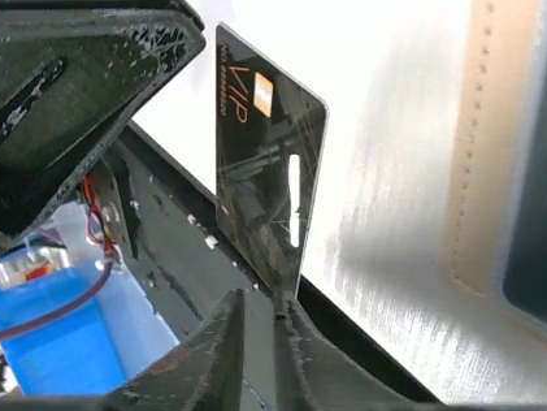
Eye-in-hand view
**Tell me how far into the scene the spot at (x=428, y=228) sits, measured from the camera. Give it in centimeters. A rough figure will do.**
~11 cm

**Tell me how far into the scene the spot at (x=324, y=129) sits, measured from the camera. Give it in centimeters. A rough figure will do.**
~13 cm

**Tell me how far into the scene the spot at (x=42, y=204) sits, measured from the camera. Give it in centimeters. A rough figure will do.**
~15 cm

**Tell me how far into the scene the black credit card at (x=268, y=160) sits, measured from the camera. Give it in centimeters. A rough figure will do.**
~16 cm

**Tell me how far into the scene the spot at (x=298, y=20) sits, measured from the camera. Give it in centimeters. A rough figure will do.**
~12 cm

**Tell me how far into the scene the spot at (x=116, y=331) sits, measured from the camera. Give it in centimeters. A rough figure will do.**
~55 cm

